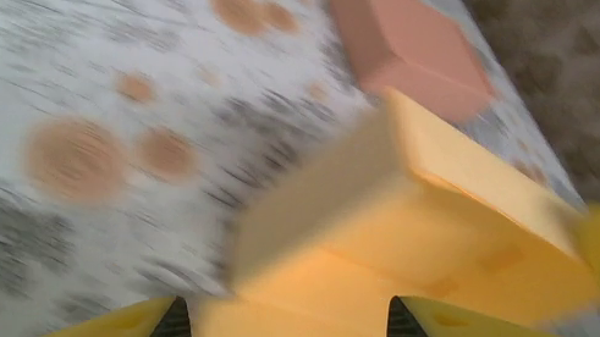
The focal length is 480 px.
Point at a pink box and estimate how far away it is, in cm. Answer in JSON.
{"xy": [402, 45], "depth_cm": 36.6}
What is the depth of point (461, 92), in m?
0.411
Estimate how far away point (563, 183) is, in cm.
57.4
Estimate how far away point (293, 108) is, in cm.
30.9
